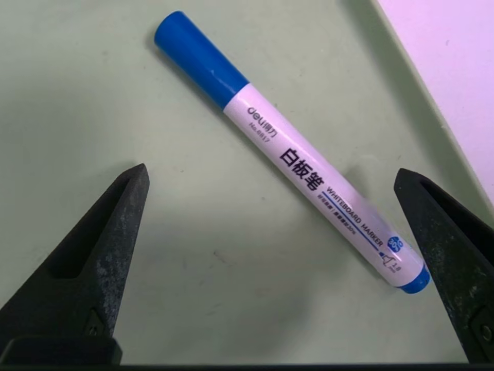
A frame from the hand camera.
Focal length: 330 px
How broad is the marker?
1.5 centimeters

Measure longest side of the blue cap seen at (182, 41).
3.8 centimeters

Quick question, how long is the marker?
14.4 centimeters

Estimate the blue cap seen at (182, 41)'s real width, not how big it looks in the image.
1.5 centimeters

Let me know the depth of the blue cap seen at (182, 41).
12.3 centimeters

From where this photo was taken, how far away is the marker?
12.8 centimeters

